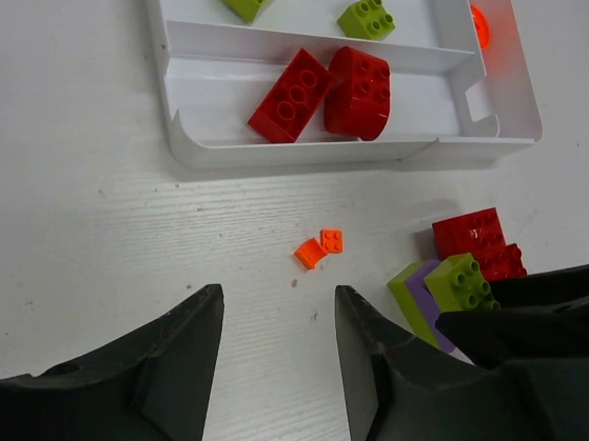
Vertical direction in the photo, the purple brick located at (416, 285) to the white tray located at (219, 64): up.
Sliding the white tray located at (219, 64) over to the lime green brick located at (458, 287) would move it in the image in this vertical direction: down.
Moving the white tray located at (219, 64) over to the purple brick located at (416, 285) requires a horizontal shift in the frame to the right.
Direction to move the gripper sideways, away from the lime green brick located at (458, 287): left.
